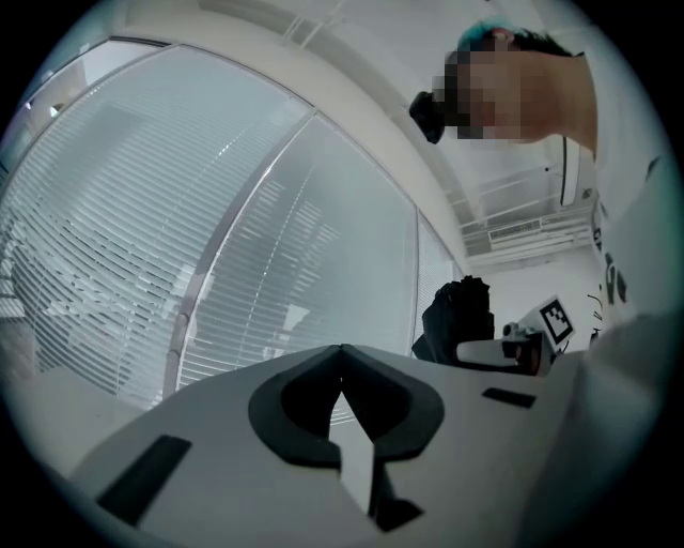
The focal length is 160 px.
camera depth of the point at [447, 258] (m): 1.72
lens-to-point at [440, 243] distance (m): 1.62
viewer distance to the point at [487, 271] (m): 2.61
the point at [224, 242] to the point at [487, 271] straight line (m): 3.96
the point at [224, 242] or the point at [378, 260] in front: point at [224, 242]
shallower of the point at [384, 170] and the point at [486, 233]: point at [384, 170]
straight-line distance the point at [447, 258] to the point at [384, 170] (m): 1.28
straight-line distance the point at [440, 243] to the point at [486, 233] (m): 1.92
